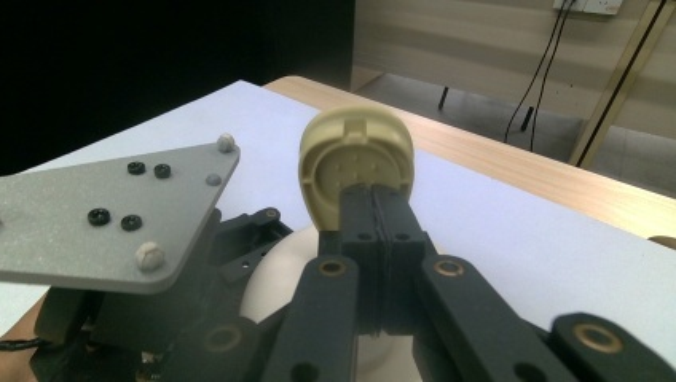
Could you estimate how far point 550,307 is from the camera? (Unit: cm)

22.9 centimetres.

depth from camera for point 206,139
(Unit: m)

0.408 metres.

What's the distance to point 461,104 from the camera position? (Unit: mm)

1684 millimetres.

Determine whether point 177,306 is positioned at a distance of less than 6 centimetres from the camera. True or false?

False.

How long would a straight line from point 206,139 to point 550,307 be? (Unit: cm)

37.3 centimetres.

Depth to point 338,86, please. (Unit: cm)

125.4 centimetres.

